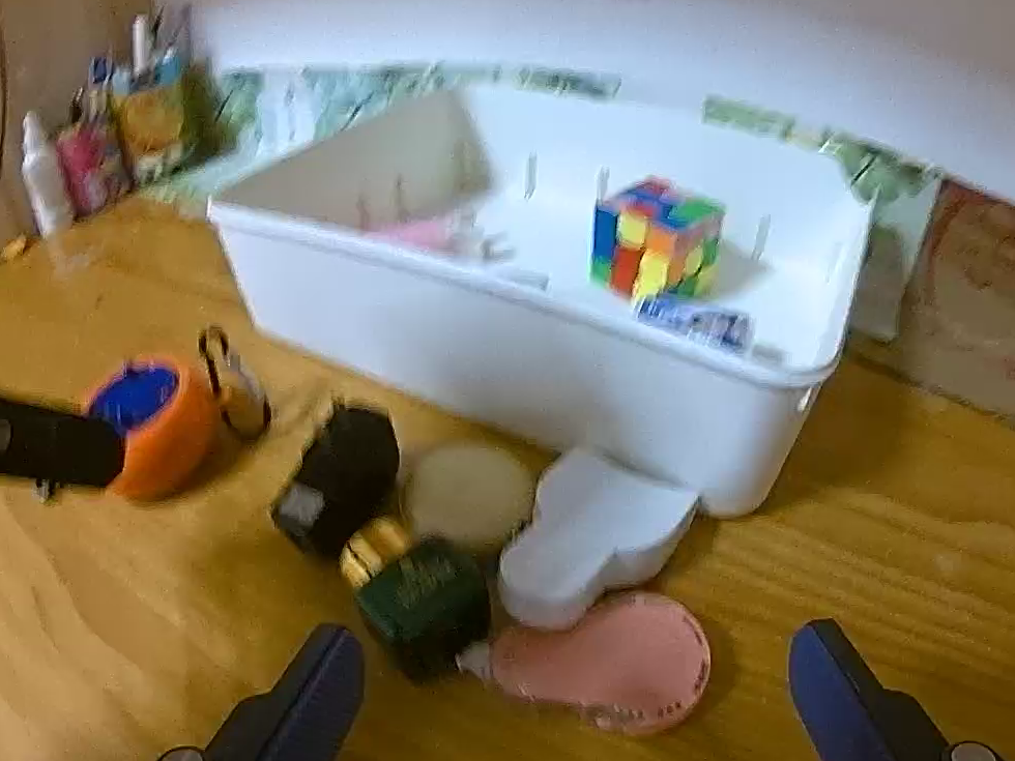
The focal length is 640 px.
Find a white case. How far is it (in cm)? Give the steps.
Location: (597, 539)
Endpoints: (531, 520), (648, 579)
Span in pixels = sqrt((648 - 531)^2 + (579 - 520)^2) = 131 px
Physical span: about 4.5 cm
Distance from the camera = focal length * physical span / span in pixels = 640 * 4.5 / 131 = 22.0 cm
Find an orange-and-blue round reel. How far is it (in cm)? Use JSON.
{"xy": [156, 426], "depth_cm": 23.1}
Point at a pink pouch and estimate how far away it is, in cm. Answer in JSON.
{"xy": [607, 674], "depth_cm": 18.9}
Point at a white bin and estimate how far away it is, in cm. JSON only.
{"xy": [529, 358], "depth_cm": 23.6}
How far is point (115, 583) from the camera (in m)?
0.215
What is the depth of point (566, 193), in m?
0.441
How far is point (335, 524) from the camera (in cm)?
22.1
